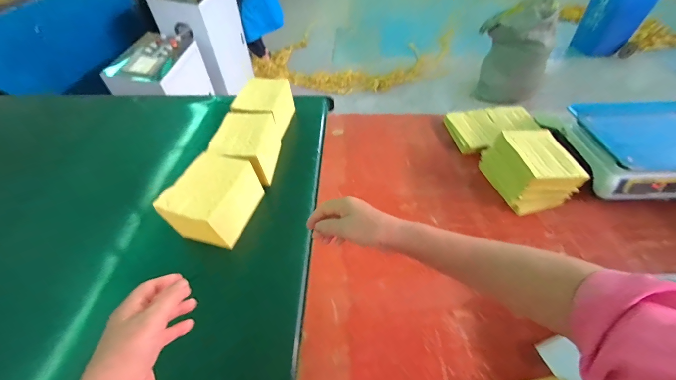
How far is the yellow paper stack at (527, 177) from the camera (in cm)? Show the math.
Endpoints: (499, 133), (562, 204)
Actual size ≈ 22.3 cm
Size in the image = √((562 - 499)² + (204 - 133)²) = 95 px
Focal length ≈ 290 px
Depth = focal length · actual size / size in the image = 290 · 22.3 / 95 = 68.1 cm
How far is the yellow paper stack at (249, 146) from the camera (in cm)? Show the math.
Endpoints: (209, 141), (271, 181)
Actual size ≈ 18.5 cm
Size in the image = √((271 - 209)² + (181 - 141)²) = 74 px
Depth = focal length · actual size / size in the image = 290 · 18.5 / 74 = 72.5 cm
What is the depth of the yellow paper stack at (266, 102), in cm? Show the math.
Endpoints: (241, 89), (292, 117)
Actual size ≈ 17.0 cm
Size in the image = √((292 - 241)² + (117 - 89)²) = 58 px
Depth = focal length · actual size / size in the image = 290 · 17.0 / 58 = 85.0 cm
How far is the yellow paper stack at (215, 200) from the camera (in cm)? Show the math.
Endpoints: (250, 163), (180, 235)
Actual size ≈ 20.9 cm
Size in the image = √((250 - 180)² + (235 - 163)²) = 100 px
Depth = focal length · actual size / size in the image = 290 · 20.9 / 100 = 60.6 cm
